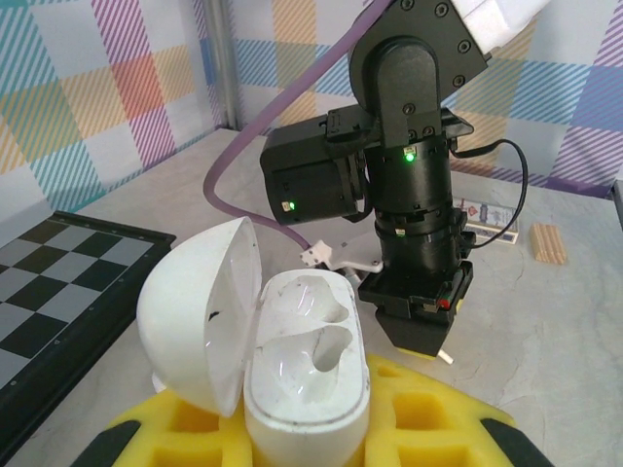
From the camera, point x=443, y=292 is more distant than the charging case at x=307, y=384 by 21.4 cm.
Point x=499, y=120 appears at a camera distance of 63.2 cm.
Relative to the camera, point x=28, y=195 sits at a depth of 52.6 cm.
As far as I can tell, point x=304, y=105 is 78.4 cm from the camera.
